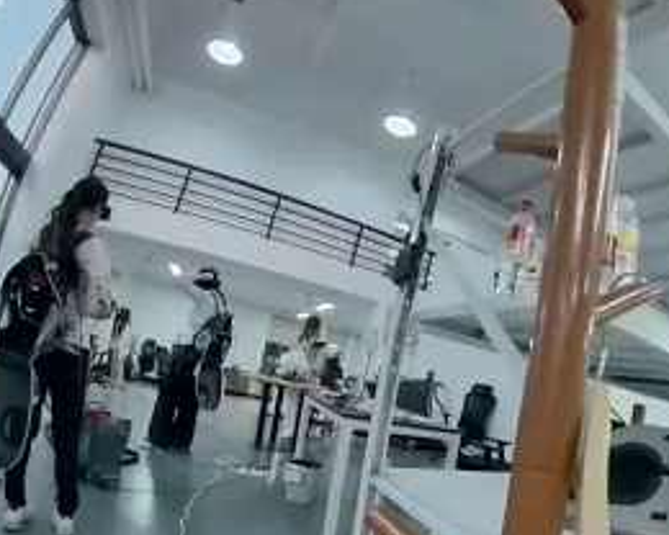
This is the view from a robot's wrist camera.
I need to know which of the spot at 559,394 and the spot at 423,500 is farther from the camera.
spot at 423,500
I need to know which of the spot at 240,183 and the spot at 521,165 is farther from the camera.
spot at 240,183
I need to know which of the spot at 286,111 and the spot at 508,181 is farther from the camera.
spot at 286,111
